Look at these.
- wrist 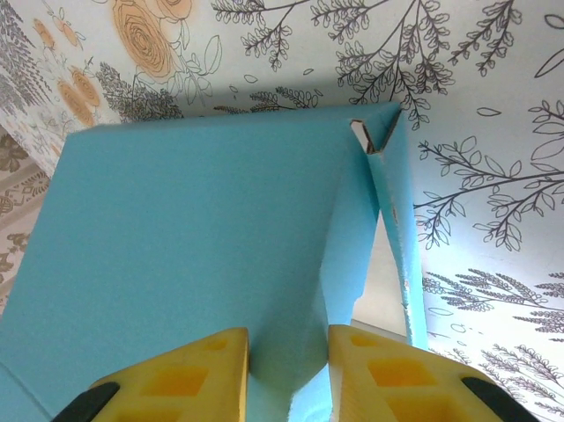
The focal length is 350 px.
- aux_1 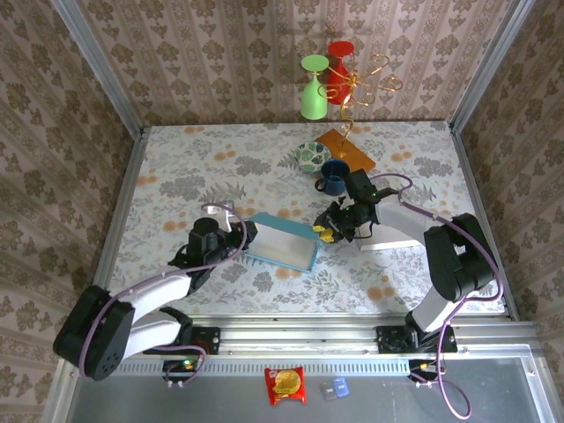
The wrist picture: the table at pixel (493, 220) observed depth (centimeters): 11.2
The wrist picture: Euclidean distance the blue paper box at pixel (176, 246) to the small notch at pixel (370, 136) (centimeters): 7.6
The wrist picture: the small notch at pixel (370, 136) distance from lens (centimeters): 9.3
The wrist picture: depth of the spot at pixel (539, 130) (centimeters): 8.7
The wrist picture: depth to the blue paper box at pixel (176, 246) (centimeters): 12.3
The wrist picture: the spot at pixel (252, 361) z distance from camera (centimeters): 9.4
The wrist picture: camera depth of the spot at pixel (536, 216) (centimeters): 10.2
